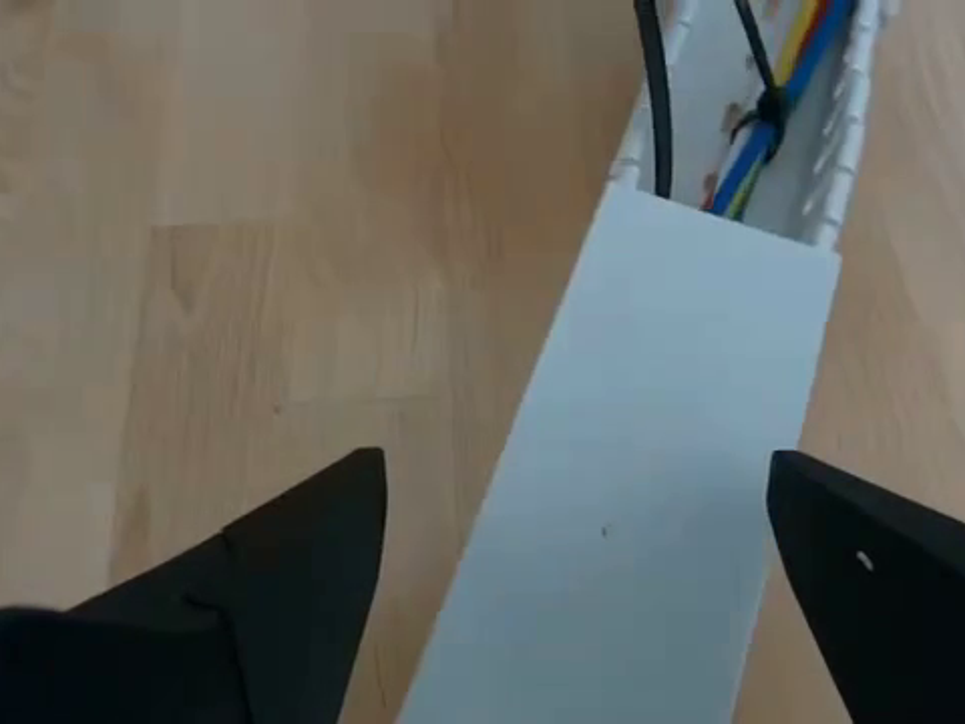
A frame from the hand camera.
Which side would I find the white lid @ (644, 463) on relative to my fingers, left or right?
That's right.
